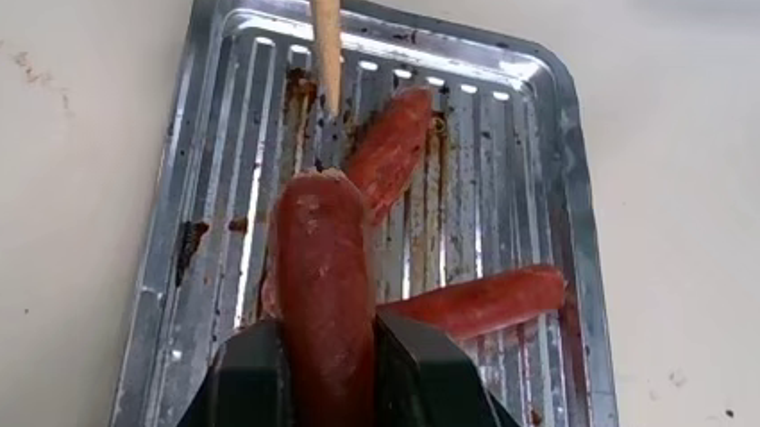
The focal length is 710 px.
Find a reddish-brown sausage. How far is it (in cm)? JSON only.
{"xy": [474, 308], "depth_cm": 19.9}
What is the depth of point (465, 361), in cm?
7.8
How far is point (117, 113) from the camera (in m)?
0.216
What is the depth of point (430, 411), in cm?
7.0
